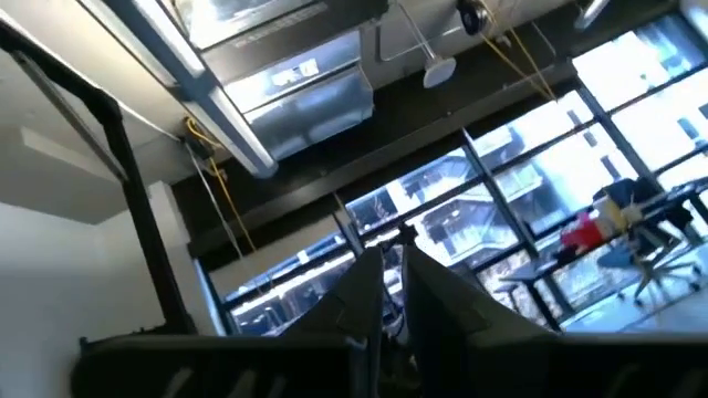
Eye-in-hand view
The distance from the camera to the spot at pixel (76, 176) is 2.53 metres.
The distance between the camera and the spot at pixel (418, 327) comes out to 0.08 metres.
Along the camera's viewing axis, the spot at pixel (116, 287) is 2.98 metres out.
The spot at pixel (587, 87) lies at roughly 3.38 metres from the camera.
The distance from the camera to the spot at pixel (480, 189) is 3.35 metres.
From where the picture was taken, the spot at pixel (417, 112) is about 3.33 metres away.
